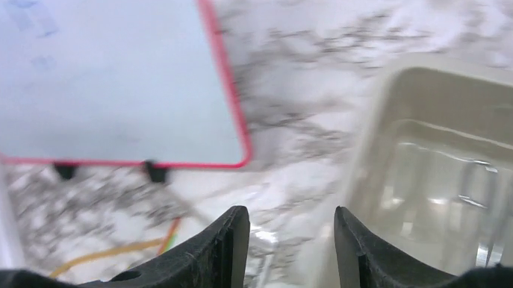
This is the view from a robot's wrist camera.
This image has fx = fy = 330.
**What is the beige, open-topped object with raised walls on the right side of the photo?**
It is a plastic bin.

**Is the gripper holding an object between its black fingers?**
No, there is nothing held between the gripper's fingers.

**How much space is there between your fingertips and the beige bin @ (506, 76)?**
17cm.

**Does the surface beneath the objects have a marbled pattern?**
Yes, it does.

